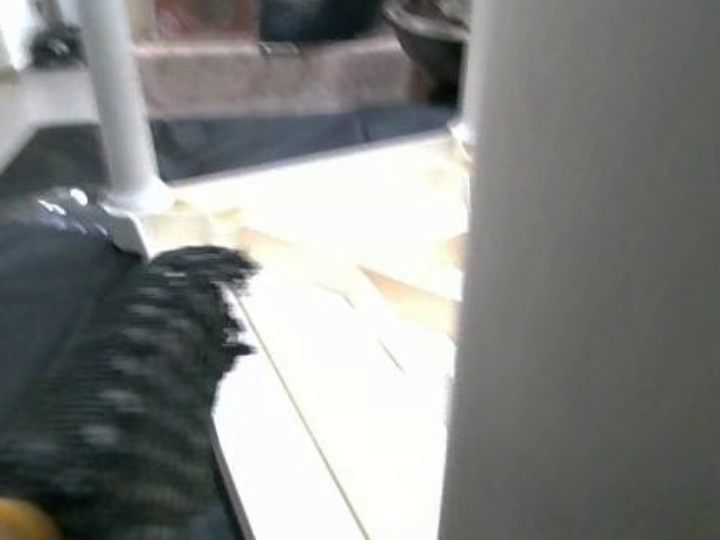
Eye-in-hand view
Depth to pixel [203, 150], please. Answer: It's roughly 675 mm from the lens.
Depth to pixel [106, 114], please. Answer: It's roughly 429 mm from the lens.
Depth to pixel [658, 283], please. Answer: It's roughly 62 mm from the lens.
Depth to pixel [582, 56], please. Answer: It's roughly 76 mm from the lens.
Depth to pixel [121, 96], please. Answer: It's roughly 424 mm from the lens.
